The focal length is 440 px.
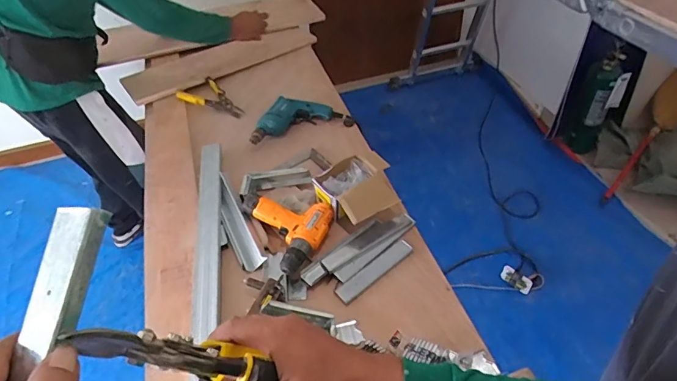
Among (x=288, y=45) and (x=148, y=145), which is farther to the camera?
(x=288, y=45)

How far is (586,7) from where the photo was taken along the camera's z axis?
1.235 m

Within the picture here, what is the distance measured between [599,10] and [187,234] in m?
1.196

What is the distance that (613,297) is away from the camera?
1.646 meters

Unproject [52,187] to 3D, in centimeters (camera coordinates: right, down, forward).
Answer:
(-133.8, -1.3, 206.3)

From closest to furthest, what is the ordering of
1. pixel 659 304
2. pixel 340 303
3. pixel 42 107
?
pixel 659 304 < pixel 340 303 < pixel 42 107

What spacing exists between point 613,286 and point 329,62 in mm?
1943

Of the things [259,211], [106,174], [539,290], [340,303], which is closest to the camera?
[340,303]

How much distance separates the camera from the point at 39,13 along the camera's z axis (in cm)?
111.1

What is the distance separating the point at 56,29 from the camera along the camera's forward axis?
3.766 ft

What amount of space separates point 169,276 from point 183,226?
136 mm

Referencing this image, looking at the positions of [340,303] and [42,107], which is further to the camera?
[42,107]

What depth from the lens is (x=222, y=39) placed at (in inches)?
55.49

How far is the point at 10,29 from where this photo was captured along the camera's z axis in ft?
3.588

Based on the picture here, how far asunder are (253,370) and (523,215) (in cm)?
174.2

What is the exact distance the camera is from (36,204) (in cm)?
202.3

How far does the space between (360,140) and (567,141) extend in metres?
1.318

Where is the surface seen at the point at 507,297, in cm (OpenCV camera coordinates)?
(63.1, 39.8, 164.8)

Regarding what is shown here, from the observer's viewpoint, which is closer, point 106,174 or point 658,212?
point 106,174

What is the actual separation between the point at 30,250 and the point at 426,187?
1.719 m

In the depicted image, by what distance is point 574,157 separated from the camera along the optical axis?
204.6 centimetres

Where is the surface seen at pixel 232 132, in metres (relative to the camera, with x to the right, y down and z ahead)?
(-0.320, -0.176, 1.333)

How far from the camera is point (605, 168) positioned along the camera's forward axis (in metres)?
2.010
